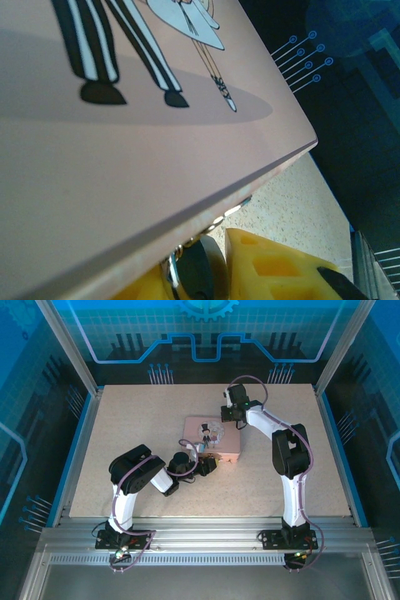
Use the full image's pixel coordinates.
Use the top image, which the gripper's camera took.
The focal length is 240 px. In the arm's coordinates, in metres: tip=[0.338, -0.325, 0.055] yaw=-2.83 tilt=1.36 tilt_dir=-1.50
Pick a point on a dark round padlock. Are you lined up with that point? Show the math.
Dark round padlock: pixel (195, 268)
Going straight down, the gripper lands at: (134, 265)
Error right in the picture ≈ -0.007 m (measured in the arm's xy plane; from this camera angle, the point appears right of the landing spot)
Error up in the picture ≈ -0.014 m
Picture right, in the arm's axes = (cos(yaw), sin(yaw)) = (cos(-2.83), sin(-2.83)) = (-0.952, -0.307)
Picture up, in the arm's axes = (-sin(yaw), cos(yaw)) = (0.307, -0.952)
Move = error right × picture right + error up × picture up = -0.007 × (-0.952, -0.307) + (-0.014) × (0.307, -0.952) = (0.002, 0.015) m
Goal = tip + move = (0.338, -0.325) + (0.002, 0.015) = (0.340, -0.310) m
Distance to move = √(0.002² + 0.015²) = 0.015 m
Lined up (within 0.02 m)? 0.015 < 0.02, so yes
